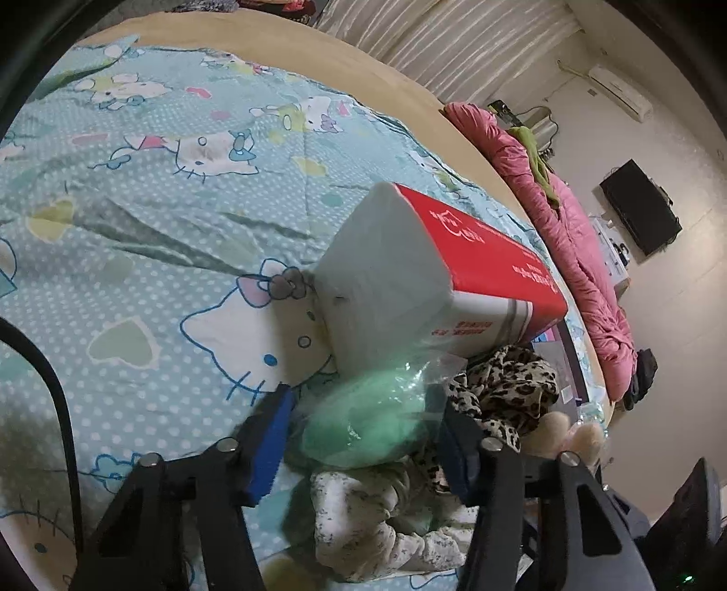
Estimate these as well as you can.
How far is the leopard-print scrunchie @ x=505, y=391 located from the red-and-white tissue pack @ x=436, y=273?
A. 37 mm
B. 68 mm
B.
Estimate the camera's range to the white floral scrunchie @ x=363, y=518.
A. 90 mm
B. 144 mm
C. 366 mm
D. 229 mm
A.
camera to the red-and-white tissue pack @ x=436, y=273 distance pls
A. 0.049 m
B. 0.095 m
B.
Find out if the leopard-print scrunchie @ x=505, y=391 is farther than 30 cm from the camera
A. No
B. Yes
A.
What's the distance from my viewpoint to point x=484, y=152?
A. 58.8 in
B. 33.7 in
B.
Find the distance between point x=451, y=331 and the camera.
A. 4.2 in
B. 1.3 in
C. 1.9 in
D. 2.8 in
A.
